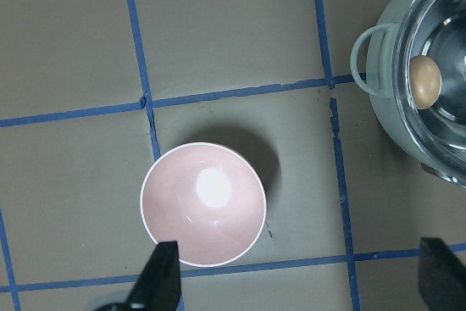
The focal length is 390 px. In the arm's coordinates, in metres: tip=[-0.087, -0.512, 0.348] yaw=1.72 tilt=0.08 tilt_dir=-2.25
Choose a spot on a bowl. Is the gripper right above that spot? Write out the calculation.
Bowl: at (202, 198)
Spot straight below the gripper: (292, 138)
Gap right in the image ≈ -0.122 m
Gap up in the image ≈ -0.078 m
Image right, in the arm's axes = (cos(yaw), sin(yaw)) = (cos(1.72), sin(1.72)) = (-0.149, 0.989)
Image up, in the arm's axes = (-sin(yaw), cos(yaw)) = (-0.989, -0.149)
Move = gap right × image right + gap up × image up = -0.122 × (-0.149, 0.989) + (-0.078) × (-0.989, -0.149) = (0.095, -0.109) m
Target = tip + move = (-0.087, -0.512) + (0.095, -0.109) = (0.008, -0.621) m
Distance to move = √(0.095² + (-0.109)²) = 0.145 m
Lined up (within 0.02 m)? 0.145 ≥ 0.02, so no
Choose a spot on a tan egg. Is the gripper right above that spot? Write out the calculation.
Tan egg: at (424, 73)
Spot straight below the gripper: (292, 138)
Gap right in the image ≈ 0.142 m
Gap up in the image ≈ 0.078 m
Image right, in the arm's axes = (cos(yaw), sin(yaw)) = (cos(1.72), sin(1.72)) = (-0.149, 0.989)
Image up, in the arm's axes = (-sin(yaw), cos(yaw)) = (-0.989, -0.149)
Move = gap right × image right + gap up × image up = 0.142 × (-0.149, 0.989) + 0.078 × (-0.989, -0.149) = (-0.098, 0.129) m
Target = tip + move = (-0.087, -0.512) + (-0.098, 0.129) = (-0.185, -0.383) m
Distance to move = √((-0.098)² + 0.129²) = 0.162 m
Lined up (within 0.02 m)? 0.162 ≥ 0.02, so no
